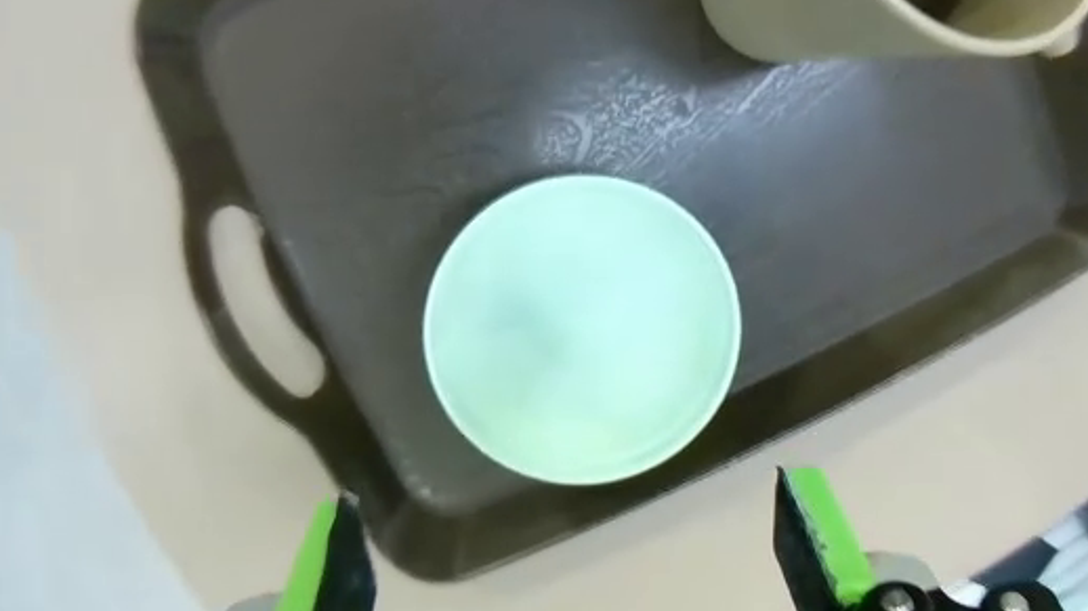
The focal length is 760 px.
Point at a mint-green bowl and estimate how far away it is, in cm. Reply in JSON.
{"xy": [582, 328], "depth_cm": 31.5}
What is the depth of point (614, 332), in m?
0.318
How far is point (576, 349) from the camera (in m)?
0.316
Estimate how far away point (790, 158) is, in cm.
32.4
